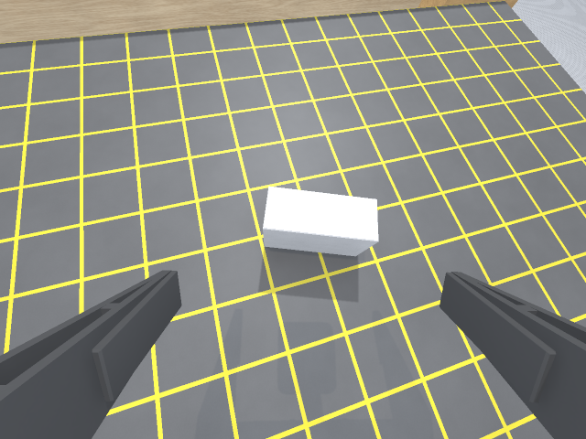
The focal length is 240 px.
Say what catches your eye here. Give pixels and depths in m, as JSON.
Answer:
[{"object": "box", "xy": [320, 221], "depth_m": 0.181}]

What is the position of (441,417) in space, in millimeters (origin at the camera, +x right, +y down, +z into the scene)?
(116, 155, 191)

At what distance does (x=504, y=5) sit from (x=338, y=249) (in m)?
0.527

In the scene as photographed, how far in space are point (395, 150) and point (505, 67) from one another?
0.242 m

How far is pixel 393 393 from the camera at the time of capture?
193 millimetres

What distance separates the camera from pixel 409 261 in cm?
23.3

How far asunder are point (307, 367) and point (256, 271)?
87mm

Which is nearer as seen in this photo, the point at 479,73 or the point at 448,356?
the point at 448,356

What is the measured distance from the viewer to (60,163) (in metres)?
0.237

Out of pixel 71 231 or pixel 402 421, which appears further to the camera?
pixel 71 231

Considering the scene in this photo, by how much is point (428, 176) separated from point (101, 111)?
1.188 ft

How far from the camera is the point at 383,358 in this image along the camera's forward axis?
20.2cm

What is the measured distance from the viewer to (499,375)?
8.07 inches

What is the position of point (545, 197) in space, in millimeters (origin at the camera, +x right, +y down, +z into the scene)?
(283, -25, 274)

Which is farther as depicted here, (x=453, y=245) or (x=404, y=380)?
(x=453, y=245)

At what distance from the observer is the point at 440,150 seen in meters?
0.284

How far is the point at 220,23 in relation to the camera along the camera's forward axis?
1.648 ft

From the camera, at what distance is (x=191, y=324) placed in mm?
198
